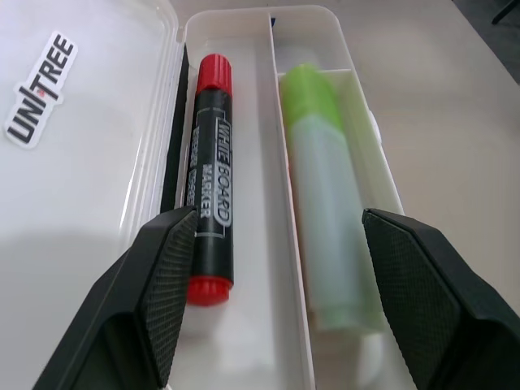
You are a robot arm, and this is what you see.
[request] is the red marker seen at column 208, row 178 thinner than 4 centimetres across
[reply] Yes
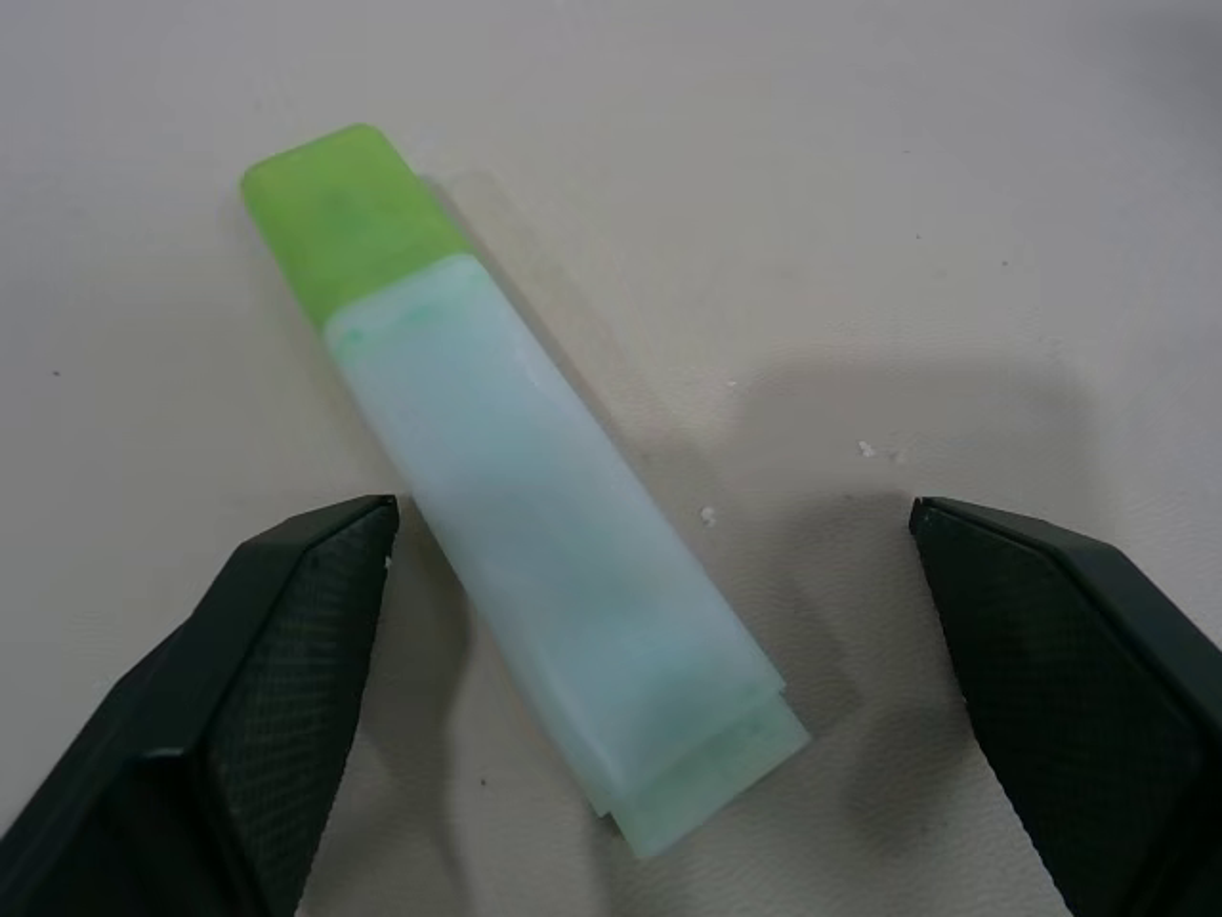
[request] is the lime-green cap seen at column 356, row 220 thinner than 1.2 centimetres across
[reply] No
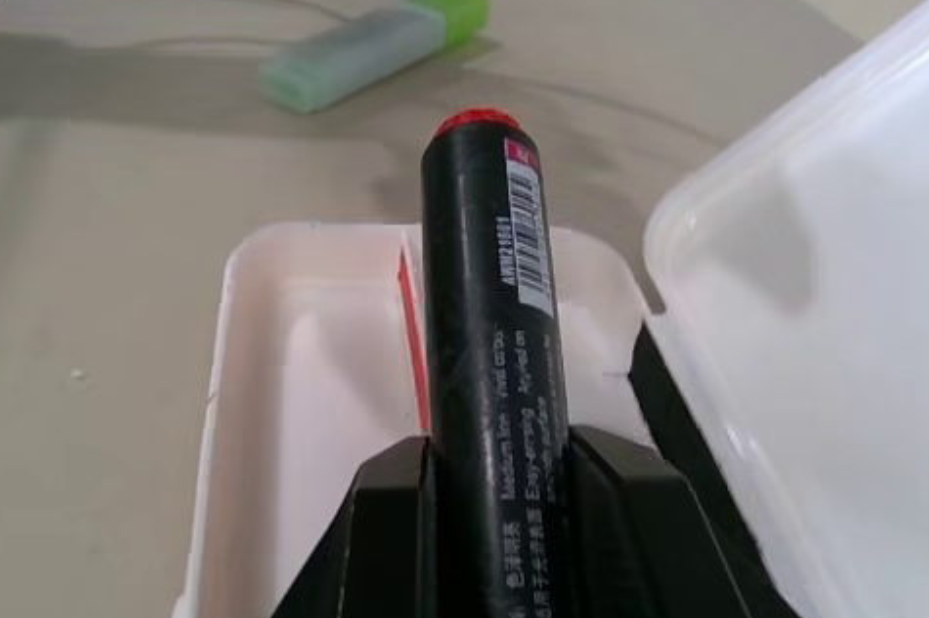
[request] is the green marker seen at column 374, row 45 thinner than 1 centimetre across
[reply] No
